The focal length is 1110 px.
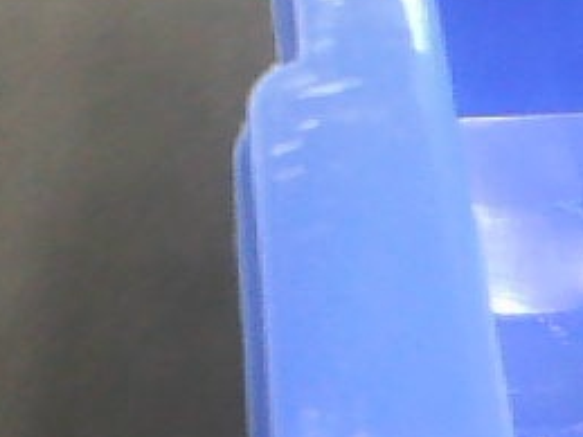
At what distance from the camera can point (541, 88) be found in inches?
12.34

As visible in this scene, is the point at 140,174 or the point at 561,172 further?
the point at 140,174

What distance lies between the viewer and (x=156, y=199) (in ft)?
1.791

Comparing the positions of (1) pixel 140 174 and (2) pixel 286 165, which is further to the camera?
(1) pixel 140 174

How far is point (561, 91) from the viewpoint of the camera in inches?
12.36

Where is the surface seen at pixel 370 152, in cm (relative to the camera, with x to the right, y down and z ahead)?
(0.8, -0.7, 12.0)

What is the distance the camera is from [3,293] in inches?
20.63

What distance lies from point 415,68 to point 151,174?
1.441ft

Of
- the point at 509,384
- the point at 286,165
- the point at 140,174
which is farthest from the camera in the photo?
the point at 140,174

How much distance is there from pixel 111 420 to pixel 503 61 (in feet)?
0.836

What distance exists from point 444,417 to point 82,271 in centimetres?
44.2

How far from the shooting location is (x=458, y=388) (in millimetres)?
104

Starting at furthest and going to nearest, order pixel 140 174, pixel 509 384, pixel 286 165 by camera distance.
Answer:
pixel 140 174
pixel 509 384
pixel 286 165

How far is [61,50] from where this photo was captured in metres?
0.633

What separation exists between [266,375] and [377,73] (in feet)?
0.127

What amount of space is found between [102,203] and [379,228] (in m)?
0.450

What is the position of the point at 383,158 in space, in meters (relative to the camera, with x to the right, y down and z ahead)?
(0.010, -0.006, 0.120)

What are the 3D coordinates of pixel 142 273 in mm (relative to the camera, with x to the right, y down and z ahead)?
(-68, 26, 523)

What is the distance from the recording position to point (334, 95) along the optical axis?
124 millimetres

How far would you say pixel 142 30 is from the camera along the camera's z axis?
2.072 ft

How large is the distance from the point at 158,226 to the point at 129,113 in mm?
84

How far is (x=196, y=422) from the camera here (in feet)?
1.531

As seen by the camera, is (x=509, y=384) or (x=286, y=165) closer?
(x=286, y=165)
